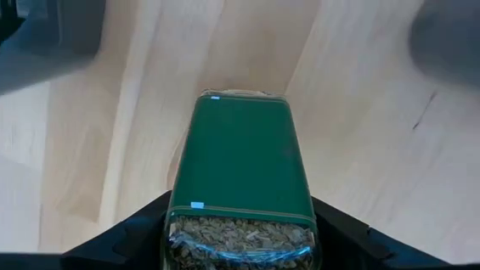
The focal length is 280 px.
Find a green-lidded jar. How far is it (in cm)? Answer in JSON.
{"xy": [240, 247], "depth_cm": 6.5}
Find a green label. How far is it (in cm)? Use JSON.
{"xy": [240, 178], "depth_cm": 7.8}
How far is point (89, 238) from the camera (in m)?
0.217
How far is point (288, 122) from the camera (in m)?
0.101
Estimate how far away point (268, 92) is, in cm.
15.6
